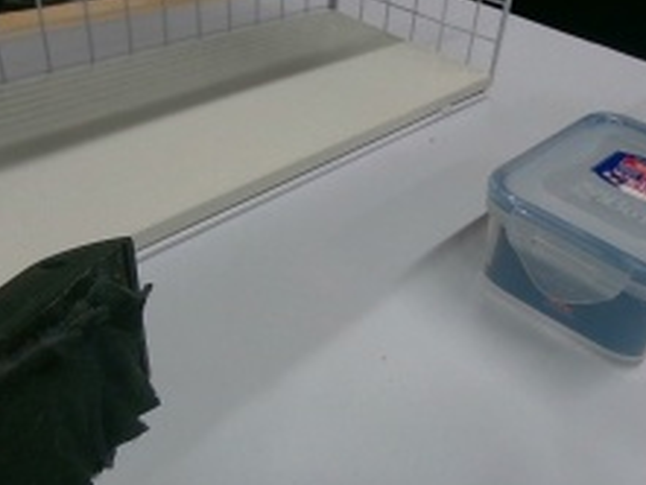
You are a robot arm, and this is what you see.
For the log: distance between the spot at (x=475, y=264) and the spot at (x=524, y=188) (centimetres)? I get 5.0 centimetres.
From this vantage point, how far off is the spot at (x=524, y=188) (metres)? I'd estimate 0.249 metres.
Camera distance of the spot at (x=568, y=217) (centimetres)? 23.5 centimetres or so.
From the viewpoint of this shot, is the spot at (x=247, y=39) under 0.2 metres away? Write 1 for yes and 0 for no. 0
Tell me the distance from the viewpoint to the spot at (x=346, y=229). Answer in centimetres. Around 30.1 centimetres.
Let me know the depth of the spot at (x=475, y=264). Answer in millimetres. About 285 millimetres from the camera.
